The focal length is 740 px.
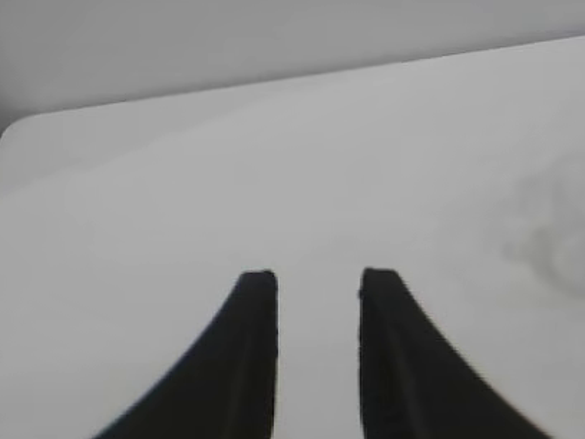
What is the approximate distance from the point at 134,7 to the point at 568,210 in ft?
1.28

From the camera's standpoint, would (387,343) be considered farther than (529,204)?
No

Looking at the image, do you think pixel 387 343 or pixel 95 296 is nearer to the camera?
pixel 387 343

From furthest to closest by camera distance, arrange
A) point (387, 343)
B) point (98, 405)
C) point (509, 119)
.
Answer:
point (509, 119)
point (98, 405)
point (387, 343)

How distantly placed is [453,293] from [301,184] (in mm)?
149

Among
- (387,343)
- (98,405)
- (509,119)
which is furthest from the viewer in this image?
(509,119)

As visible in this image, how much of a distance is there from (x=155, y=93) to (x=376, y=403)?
2.042 feet

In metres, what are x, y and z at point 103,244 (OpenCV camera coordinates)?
(-0.136, 0.017, 0.544)

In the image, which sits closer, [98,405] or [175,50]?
[98,405]

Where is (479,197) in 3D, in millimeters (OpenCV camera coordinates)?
(135, -16, 532)

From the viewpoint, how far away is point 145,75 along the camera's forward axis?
682 mm

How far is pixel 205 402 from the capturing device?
0.274 feet

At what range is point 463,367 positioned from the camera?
92 mm

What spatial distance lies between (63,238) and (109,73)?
192mm

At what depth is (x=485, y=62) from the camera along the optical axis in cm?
64.5

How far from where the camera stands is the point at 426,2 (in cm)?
65.4

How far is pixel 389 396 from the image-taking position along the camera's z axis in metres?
0.09

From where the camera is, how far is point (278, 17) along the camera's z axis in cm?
65.1

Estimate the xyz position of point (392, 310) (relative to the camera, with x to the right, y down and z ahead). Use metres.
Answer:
(0.014, 0.013, 0.106)

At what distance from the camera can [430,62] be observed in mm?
654

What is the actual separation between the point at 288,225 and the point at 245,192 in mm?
50

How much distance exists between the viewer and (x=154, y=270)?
0.52 metres

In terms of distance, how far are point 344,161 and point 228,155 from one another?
0.10m
